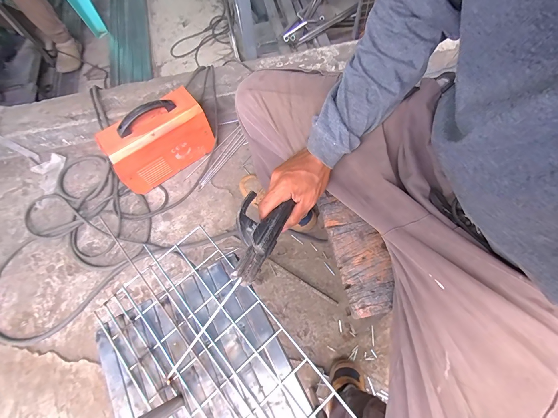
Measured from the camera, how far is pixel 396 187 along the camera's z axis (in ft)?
1.207

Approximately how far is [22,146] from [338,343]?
4.157ft

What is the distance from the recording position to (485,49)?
0.799 ft

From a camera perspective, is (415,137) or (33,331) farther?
(33,331)

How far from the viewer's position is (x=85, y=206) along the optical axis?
0.964m

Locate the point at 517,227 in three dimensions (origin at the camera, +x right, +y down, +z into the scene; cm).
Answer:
(20.5, 1.6, 23.3)

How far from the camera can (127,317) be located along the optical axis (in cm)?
43.7

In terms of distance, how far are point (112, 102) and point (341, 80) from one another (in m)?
0.944

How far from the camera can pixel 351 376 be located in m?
0.668

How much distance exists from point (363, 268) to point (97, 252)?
86.7 centimetres

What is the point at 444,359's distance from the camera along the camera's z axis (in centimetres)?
30.6

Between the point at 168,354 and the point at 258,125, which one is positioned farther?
the point at 258,125

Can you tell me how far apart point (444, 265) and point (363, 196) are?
0.140 m

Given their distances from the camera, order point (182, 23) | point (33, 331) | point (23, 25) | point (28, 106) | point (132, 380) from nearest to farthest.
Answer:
point (132, 380), point (33, 331), point (28, 106), point (23, 25), point (182, 23)

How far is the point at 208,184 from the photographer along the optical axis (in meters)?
0.962

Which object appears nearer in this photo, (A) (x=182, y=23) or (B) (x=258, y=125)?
(B) (x=258, y=125)

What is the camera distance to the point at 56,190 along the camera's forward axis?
3.212ft

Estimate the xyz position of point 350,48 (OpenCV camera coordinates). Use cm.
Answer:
(27.0, -60.8, 102.7)

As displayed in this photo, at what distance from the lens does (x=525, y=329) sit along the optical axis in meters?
0.293

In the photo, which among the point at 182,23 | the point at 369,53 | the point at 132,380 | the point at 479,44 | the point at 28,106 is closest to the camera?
the point at 479,44

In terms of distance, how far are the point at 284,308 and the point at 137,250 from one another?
1.680 feet

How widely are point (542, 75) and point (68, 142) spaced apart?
129.0 cm

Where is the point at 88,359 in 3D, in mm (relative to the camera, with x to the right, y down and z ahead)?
(-553, 438, 785)
